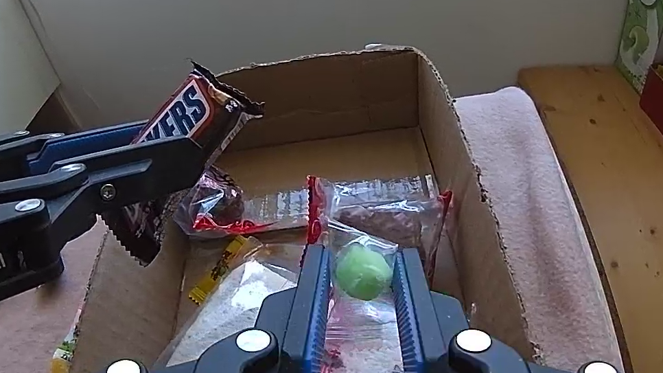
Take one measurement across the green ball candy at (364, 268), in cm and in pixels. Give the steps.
Physical size ≈ 1.4 cm
Edge pixels: (352, 297), (372, 250)
Apparent size = √((372 - 352)² + (297 - 250)²) = 51 px
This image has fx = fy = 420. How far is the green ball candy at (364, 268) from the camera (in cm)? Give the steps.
Distance from the camera = focal length · physical size / apparent size = 420 · 1.4 / 51 = 11.5 cm
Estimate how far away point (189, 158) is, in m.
0.136
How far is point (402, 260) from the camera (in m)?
0.113
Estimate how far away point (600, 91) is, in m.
0.686
